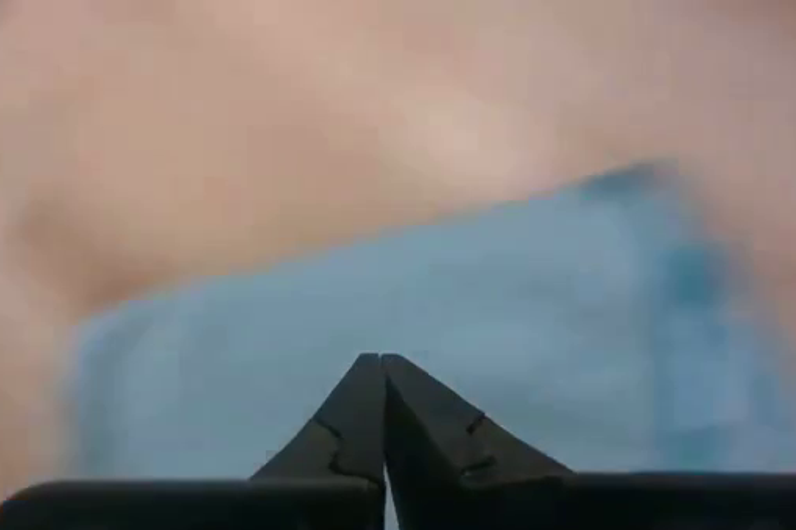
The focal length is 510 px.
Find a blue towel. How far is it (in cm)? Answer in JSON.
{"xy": [559, 299], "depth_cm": 16.2}
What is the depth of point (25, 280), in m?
0.218
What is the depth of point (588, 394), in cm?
15.8
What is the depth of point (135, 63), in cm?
21.0
